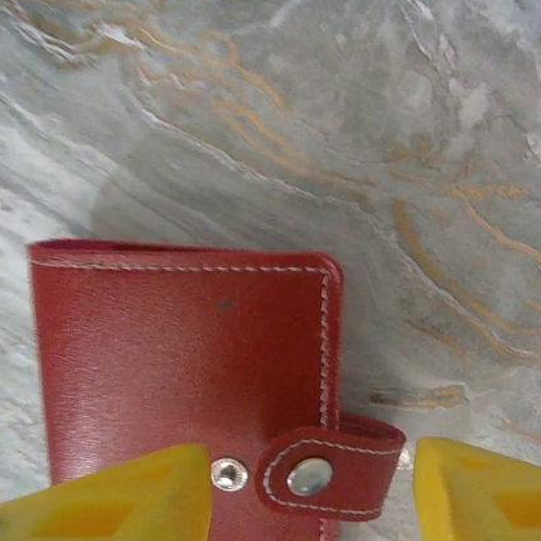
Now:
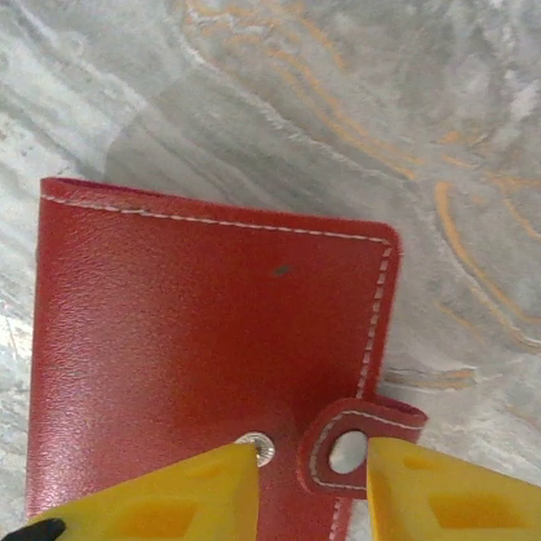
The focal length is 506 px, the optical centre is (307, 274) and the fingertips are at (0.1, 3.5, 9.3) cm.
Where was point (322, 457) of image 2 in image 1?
[282, 481]
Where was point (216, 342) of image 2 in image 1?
[182, 376]
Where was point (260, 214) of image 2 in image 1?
[201, 257]
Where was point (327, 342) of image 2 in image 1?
[283, 370]
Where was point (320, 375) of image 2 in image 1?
[281, 401]
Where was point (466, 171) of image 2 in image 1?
[422, 185]
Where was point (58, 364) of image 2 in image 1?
[57, 401]
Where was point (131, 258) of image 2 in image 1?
[99, 307]
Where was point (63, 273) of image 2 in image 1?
[51, 324]
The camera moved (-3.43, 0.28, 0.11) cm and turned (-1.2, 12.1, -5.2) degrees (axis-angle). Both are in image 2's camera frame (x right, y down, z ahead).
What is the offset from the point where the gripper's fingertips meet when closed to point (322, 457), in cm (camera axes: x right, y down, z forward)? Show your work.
Match in image 1: (282, 481)
Lens distortion: small
With the camera's turn undone = (282, 481) rotated by (1.2, -12.1, 5.2) degrees = (154, 468)
Parallax in x = 154 - 322 = -168 px
Pixels from centre = 154 - 307 = -153 px
Depth = (focal length * move right - pixels from centre * move ahead) / parallax = (506 * (-3.43) - (-153) * 0.11) / (-168) = (-1735.58 - (-16.83)) / (-168) = -1718.75 / (-168) = 10.2 cm
Right of the camera = (x - centre x) * depth / focal length = (322 - 307) * 10.2 / 506 = 0.3 cm
Down from the camera = (y - centre y) * depth / focal length = (457 - 274) * 10.2 / 506 = 3.7 cm
Offset = (right, down, depth) - fingertips = (0.3, 3.7, 10.2) - (0.1, 3.5, 9.3) = (0.2, 0.2, 0.9) cm
Between the fingers? maybe
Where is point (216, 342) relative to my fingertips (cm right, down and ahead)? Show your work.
Match in image 1: (182, 376)
Lens distortion: small
With the camera's turn undone = (182, 376) rotated by (1.2, -12.1, 5.2) degrees = (52, 355)
Parallax in x = 52 - 216 = -164 px
Pixels from centre = 52 - 307 = -255 px
Depth = (focal length * move right - pixels from centre * move ahead) / parallax = (506 * (-3.43) - (-255) * 0.11) / (-164) = (-1735.58 - (-28.05)) / (-164) = -1707.53 / (-164) = 10.4 cm
Right of the camera = (x - centre x) * depth / focal length = (216 - 307) * 10.4 / 506 = -1.9 cm
Down from the camera = (y - centre y) * depth / focal length = (342 - 274) * 10.4 / 506 = 1.4 cm
Offset = (right, down, depth) - fingertips = (-1.9, 1.4, 10.4) - (0.1, 3.5, 9.3) = (-2.0, -2.1, 1.1) cm
Between the fingers? no
